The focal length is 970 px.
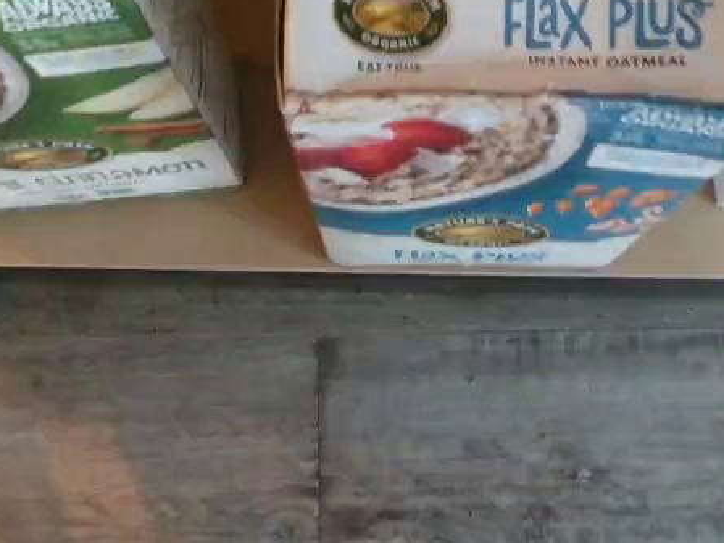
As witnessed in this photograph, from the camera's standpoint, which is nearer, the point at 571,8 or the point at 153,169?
the point at 571,8

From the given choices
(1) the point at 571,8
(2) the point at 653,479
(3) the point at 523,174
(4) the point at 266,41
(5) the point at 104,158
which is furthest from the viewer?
(2) the point at 653,479

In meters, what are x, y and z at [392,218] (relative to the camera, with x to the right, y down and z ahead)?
(0.011, -0.019, 0.340)

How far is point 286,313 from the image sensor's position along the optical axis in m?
0.518

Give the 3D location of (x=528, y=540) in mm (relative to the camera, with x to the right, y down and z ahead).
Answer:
(85, 138, 496)

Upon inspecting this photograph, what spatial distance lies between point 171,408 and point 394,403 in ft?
0.384

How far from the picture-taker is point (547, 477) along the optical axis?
1.641 ft

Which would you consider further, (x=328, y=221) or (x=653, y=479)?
(x=653, y=479)

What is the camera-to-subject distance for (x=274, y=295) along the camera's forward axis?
1.703 ft

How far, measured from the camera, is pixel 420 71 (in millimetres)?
247

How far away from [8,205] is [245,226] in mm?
102

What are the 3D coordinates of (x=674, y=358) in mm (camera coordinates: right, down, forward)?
(164, 46, 507)

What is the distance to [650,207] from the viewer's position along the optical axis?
32.0 cm

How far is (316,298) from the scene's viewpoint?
20.38 inches

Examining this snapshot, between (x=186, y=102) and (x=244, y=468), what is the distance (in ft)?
0.780

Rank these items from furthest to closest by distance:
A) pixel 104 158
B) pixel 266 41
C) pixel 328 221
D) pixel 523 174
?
pixel 266 41 → pixel 104 158 → pixel 328 221 → pixel 523 174

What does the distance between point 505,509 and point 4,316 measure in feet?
0.928

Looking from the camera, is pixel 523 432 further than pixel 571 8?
Yes

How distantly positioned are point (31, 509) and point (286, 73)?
0.352 metres

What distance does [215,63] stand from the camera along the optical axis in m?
0.376

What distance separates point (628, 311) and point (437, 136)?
0.273 metres

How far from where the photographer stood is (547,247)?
0.376 m

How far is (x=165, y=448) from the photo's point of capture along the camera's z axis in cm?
51.1
